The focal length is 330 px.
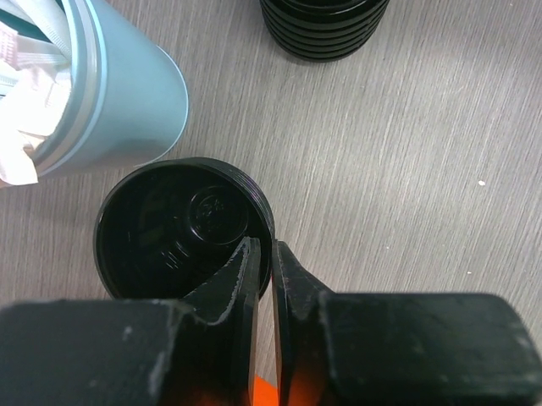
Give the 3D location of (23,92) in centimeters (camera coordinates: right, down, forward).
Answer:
(-6.7, -3.0, 8.9)

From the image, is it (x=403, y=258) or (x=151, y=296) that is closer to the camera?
(x=151, y=296)

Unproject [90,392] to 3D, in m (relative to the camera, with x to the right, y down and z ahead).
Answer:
(-0.016, 0.016, 0.029)

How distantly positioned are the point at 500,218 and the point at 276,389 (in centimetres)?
25.6

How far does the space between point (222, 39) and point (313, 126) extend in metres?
0.10

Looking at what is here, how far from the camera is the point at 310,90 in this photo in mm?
271

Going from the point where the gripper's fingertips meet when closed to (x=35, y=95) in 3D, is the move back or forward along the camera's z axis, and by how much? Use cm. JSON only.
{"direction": "back", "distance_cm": 5.9}

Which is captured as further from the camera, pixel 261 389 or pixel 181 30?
pixel 261 389

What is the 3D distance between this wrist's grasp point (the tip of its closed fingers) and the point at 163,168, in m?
0.07

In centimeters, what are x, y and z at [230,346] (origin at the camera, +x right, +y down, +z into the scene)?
(-0.6, 2.2, 5.1)

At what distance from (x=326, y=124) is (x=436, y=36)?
0.11m

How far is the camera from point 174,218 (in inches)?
8.64

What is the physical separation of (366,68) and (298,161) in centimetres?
9.3

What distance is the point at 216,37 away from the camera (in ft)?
0.87

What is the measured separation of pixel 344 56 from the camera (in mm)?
242

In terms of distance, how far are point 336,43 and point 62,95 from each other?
17.7cm

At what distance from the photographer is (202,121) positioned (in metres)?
0.28

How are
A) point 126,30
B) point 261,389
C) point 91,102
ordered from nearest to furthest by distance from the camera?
point 91,102
point 126,30
point 261,389

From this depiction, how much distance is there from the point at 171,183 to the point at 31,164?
4.66 inches

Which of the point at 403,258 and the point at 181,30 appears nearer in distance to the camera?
the point at 181,30

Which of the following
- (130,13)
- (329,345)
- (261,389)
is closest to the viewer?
(329,345)

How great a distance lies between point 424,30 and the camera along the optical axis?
10.34 inches

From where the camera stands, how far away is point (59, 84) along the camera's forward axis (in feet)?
0.32

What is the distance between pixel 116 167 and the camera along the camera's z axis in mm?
221

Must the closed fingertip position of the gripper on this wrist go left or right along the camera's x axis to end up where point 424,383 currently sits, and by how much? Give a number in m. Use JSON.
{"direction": "right", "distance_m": 0.017}

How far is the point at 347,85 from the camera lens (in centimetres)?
27.0

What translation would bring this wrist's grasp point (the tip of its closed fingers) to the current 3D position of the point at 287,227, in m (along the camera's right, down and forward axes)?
(0.017, 0.002, 0.141)
